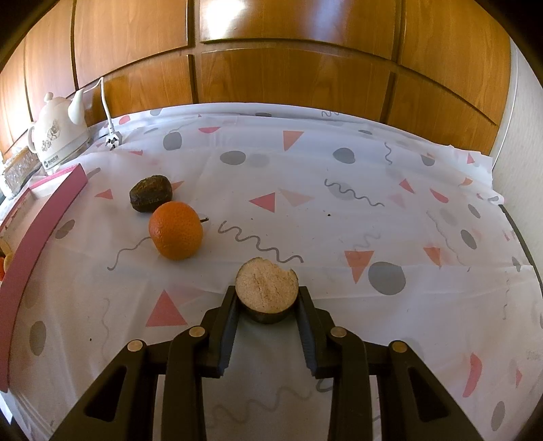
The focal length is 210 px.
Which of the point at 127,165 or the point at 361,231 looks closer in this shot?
the point at 361,231

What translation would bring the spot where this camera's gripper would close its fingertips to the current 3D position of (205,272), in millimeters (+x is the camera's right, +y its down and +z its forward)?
(-42, -12, 4)

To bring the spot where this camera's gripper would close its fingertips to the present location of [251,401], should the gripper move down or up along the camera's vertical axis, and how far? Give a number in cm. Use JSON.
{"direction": "down", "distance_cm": 4.6}

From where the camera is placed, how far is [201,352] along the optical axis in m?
0.068

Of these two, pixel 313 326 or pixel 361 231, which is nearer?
pixel 313 326

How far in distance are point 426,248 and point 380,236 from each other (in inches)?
2.08

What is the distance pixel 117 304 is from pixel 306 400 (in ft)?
0.422

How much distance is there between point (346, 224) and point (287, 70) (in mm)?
322

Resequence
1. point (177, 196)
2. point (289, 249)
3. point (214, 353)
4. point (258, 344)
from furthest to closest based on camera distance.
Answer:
point (177, 196) > point (289, 249) > point (258, 344) > point (214, 353)

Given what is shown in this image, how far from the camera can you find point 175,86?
1.048ft

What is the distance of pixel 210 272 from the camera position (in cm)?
13.3

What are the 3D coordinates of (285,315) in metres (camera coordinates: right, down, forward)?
(0.010, 0.043, 0.107)

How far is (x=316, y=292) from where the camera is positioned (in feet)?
0.412

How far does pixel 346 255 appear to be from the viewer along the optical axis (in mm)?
146

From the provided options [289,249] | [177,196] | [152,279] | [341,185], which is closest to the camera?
[152,279]

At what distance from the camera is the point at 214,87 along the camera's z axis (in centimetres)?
32.6

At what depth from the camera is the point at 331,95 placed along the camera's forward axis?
31.7cm

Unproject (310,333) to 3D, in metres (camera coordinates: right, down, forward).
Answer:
(0.018, 0.041, 0.079)

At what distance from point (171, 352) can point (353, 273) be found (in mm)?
122

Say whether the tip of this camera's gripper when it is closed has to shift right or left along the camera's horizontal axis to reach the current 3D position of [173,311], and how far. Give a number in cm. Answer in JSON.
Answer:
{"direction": "left", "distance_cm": 5.8}

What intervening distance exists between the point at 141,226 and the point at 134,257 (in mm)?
33

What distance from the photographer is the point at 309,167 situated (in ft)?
0.748

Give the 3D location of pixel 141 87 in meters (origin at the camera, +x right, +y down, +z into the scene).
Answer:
(-0.279, -0.331, 0.311)

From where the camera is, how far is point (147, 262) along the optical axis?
13.3 centimetres

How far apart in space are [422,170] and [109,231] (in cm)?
38.6

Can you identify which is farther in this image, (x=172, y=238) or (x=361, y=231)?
(x=361, y=231)

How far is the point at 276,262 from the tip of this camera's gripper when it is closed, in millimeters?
23
